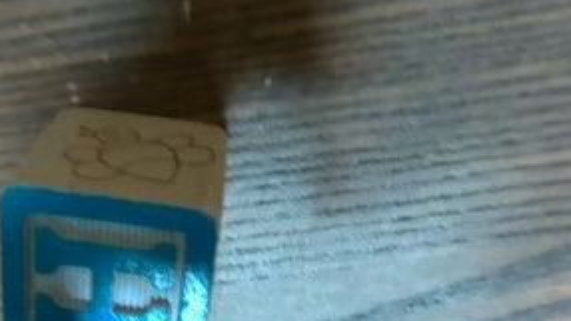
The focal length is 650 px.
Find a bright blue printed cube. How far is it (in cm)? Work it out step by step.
Location: (112, 200)
Endpoints: (1, 228), (213, 254)
Size in the image = √((213 − 1)² + (254 − 228)²) = 214 px
Real size ≈ 2.8 cm
Distance from the camera = focal length × real size / size in the image = 650 × 2.8 / 214 = 8.5 cm
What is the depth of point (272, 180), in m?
0.12
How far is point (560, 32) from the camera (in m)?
0.10
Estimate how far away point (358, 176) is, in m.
0.12
